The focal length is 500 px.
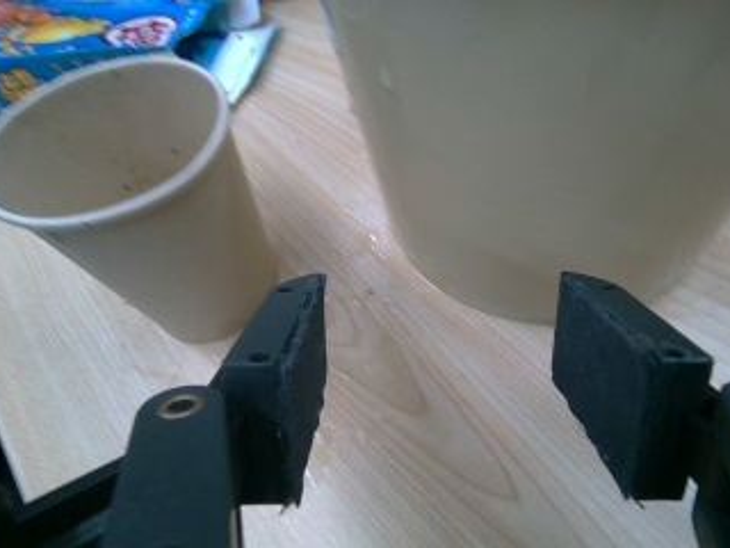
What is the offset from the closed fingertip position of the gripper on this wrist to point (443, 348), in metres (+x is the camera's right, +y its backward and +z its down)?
(0.013, -0.070, 0.021)

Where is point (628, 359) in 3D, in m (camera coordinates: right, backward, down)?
(0.041, -0.074, 0.013)

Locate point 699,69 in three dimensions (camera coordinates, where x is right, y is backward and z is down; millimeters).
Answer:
(63, -89, -39)

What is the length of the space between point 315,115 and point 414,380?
0.161m

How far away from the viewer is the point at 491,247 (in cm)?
15.1

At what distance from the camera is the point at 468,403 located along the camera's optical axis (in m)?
0.169

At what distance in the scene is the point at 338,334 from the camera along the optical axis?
192 mm

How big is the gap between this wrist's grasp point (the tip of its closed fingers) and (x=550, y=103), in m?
0.049

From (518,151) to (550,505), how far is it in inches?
4.19

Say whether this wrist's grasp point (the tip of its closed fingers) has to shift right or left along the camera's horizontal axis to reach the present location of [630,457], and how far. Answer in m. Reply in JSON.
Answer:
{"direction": "right", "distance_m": 0.024}

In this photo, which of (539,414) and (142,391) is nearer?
(539,414)

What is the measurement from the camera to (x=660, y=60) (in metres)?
0.089

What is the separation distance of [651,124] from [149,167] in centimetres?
17.1

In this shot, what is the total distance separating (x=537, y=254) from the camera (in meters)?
0.146

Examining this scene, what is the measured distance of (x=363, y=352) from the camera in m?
0.186

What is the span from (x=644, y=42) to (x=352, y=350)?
0.135 m

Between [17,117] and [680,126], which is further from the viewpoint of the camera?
[17,117]

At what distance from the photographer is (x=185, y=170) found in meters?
0.132

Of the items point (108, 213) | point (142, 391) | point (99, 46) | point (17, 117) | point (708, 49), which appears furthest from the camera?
point (99, 46)

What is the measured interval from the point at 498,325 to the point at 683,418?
0.114m

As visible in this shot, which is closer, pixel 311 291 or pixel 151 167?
pixel 311 291

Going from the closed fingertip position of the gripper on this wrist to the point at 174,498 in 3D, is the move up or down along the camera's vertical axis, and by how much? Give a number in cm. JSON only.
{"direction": "down", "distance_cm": 1.7}

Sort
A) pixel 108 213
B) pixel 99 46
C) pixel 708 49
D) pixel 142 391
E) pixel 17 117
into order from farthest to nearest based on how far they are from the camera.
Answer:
1. pixel 99 46
2. pixel 142 391
3. pixel 17 117
4. pixel 108 213
5. pixel 708 49

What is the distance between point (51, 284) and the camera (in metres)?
0.230

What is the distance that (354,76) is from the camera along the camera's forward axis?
0.136 metres

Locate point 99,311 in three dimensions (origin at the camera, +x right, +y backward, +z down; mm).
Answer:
(-112, -217, 16)
